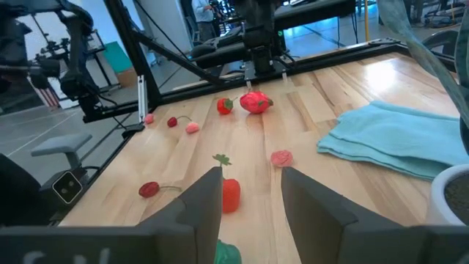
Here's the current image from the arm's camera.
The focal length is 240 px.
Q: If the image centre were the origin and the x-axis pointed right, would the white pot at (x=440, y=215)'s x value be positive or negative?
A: positive
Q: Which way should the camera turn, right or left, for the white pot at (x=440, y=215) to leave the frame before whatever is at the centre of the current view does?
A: left
